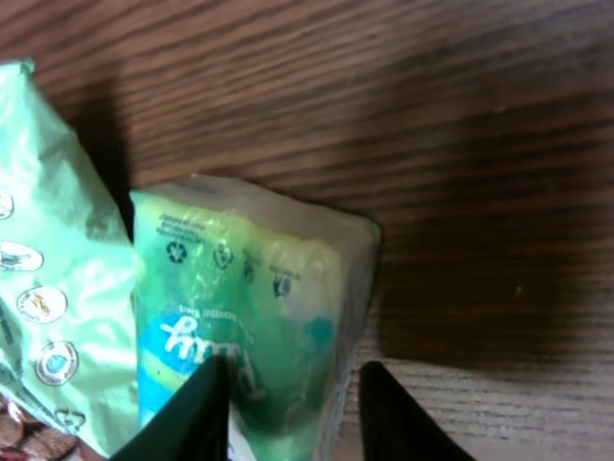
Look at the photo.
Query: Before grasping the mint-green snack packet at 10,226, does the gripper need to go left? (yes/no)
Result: yes
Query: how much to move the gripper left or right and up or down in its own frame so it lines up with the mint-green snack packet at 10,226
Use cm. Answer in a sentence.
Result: Move the gripper 7.2 centimeters to the left and 3.0 centimeters up.
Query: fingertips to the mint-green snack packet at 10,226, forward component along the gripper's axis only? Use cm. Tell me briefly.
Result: Estimated 2.0 centimeters.
